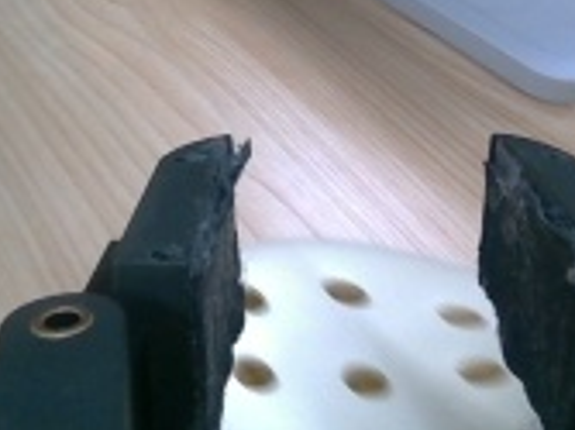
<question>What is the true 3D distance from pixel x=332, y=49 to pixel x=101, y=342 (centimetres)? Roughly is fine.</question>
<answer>Close to 22 centimetres.</answer>
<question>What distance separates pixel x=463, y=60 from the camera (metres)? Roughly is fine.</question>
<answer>Close to 0.27 metres.</answer>
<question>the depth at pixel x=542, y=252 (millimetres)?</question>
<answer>It's 85 millimetres away.</answer>
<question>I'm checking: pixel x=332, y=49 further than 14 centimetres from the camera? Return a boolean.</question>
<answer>True</answer>
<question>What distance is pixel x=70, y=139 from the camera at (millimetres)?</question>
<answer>Its depth is about 271 millimetres.</answer>
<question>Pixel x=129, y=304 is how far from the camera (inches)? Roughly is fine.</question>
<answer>I'd estimate 3 inches.</answer>
